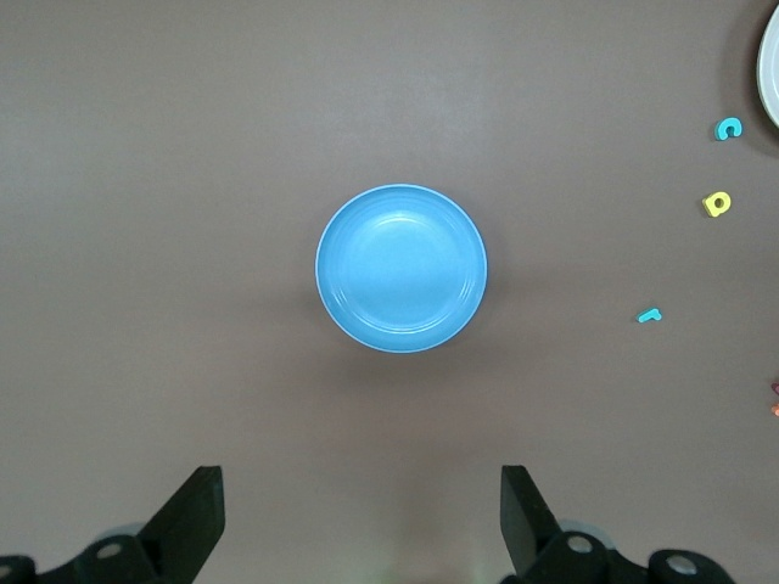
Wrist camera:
Hey, is the blue plate near <402, 268> within 80 centimetres of your fingertips right now? True or false?
true
